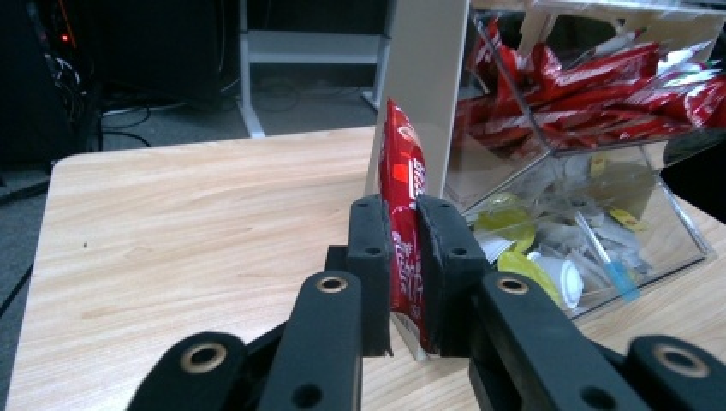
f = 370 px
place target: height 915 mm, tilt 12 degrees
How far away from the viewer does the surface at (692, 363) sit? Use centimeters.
5.1
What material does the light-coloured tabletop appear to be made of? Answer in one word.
Wood
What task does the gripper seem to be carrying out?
It seems to be picking up or moving a red packet near a clear container.
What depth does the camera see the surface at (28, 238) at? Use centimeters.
115.5
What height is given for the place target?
The height given for the place target is 915 mm.
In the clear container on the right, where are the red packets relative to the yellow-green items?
Above them
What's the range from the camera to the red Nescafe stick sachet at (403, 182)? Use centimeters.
12.1
